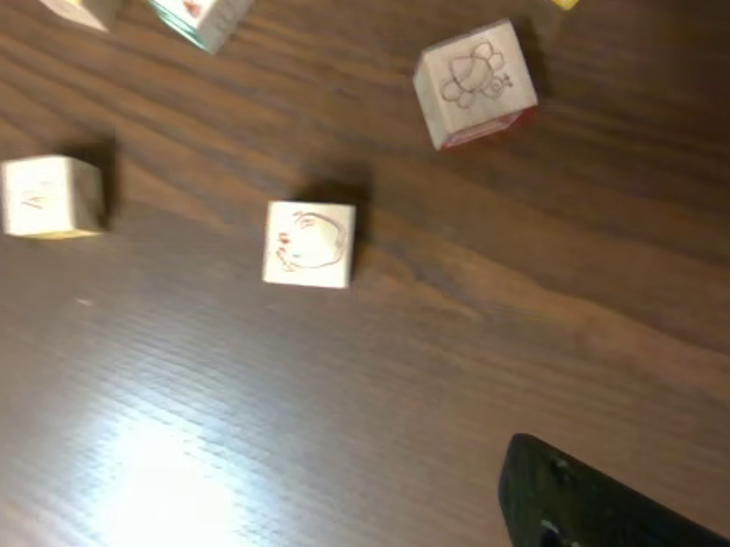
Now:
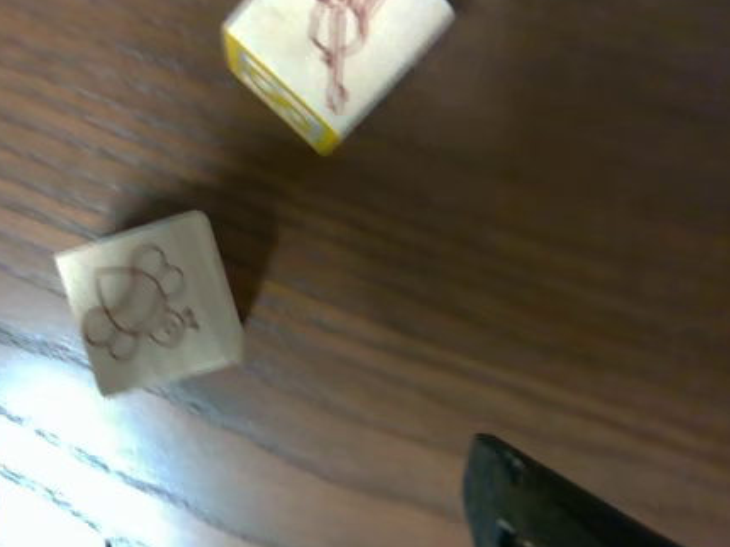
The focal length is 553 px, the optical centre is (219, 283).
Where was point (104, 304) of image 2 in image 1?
[454, 77]
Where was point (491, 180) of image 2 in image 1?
[692, 16]
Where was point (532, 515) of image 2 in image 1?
on the gripper
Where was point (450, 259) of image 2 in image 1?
[662, 70]
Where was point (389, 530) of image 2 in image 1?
[622, 259]
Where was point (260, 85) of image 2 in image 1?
out of view
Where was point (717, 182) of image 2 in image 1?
out of view
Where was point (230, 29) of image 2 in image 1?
out of view
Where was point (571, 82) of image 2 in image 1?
out of view
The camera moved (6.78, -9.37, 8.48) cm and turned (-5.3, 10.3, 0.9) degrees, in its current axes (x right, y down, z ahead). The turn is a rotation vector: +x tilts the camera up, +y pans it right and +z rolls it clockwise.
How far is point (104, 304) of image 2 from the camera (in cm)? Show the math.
Match in image 1: (454, 77)
Lens distortion: small
With the camera's turn undone = (454, 77) rotated by (5.3, -10.3, -0.9) degrees = (347, 27)
Disparity in y = 27 - 304 = -277 px
Pixels from centre = 27 - 283 = -256 px
Depth = (focal length * move down - pixels from centre * move ahead) / disparity = (553 * (-9.37) - (-256) * 8.48) / (-277) = (-5181.61 - (-2170.88)) / (-277) = -3010.73 / (-277) = 10.9 cm
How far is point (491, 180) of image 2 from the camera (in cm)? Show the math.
Match in image 1: (692, 16)
Lens distortion: small
With the camera's turn undone = (692, 16) rotated by (5.3, -10.3, -0.9) degrees = (554, -18)
Disparity in y = -18 - 180 = -198 px
Pixels from centre = -18 - 283 = -301 px
Depth = (focal length * move down - pixels from centre * move ahead) / disparity = (553 * (-9.37) - (-301) * 8.48) / (-198) = (-5181.61 - (-2552.48)) / (-198) = -2629.13 / (-198) = 13.3 cm
